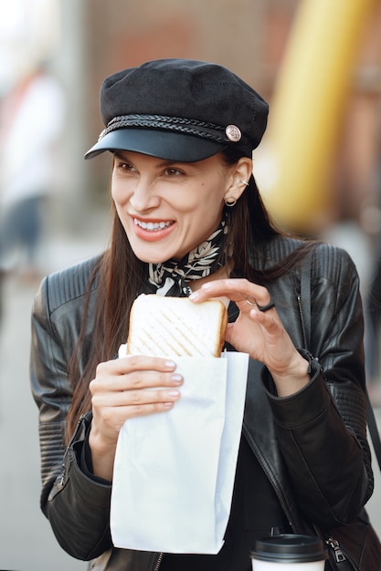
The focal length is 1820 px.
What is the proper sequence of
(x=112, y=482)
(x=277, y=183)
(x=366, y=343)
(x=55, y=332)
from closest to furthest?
(x=112, y=482) < (x=55, y=332) < (x=366, y=343) < (x=277, y=183)

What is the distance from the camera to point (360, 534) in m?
4.11

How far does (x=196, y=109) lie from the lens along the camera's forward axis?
151 inches

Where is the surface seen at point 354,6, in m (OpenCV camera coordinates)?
(1.43, -2.45, 15.99)

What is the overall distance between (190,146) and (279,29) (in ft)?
74.1

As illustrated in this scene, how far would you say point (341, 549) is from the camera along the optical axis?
396 centimetres

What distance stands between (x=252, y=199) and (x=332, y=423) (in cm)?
85

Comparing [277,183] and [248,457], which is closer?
[248,457]

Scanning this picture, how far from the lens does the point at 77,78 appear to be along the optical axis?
25347 mm

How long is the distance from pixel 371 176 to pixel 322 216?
3863 millimetres

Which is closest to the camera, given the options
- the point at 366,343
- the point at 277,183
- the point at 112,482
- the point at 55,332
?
the point at 112,482

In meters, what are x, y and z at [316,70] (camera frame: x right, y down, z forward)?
(1.17, -2.00, 16.96)

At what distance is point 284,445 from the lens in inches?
149

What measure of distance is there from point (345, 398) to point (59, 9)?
21693mm

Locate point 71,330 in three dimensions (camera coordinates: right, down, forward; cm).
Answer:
(-28, 11, 437)

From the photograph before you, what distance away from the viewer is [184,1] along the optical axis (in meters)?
27.1

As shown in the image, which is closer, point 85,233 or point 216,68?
point 216,68

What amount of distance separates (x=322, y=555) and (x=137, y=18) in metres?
24.7

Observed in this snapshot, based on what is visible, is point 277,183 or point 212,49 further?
point 212,49

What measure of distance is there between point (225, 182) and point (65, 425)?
2.28ft

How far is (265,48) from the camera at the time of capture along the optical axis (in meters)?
26.3

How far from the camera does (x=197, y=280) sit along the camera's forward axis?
4.34m

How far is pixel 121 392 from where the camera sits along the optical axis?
342cm
